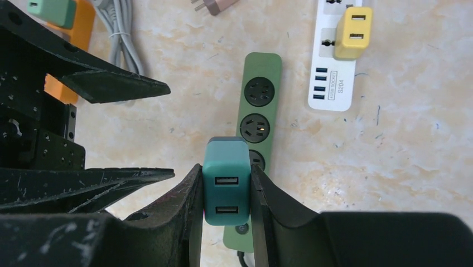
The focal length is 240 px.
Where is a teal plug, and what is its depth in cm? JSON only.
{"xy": [227, 167], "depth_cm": 12.5}
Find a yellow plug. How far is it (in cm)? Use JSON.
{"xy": [353, 27], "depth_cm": 22.9}
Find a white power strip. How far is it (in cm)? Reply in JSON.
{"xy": [332, 72], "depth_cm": 27.6}
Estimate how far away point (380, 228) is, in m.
0.033
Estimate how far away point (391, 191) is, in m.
0.293
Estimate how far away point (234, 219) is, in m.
0.132
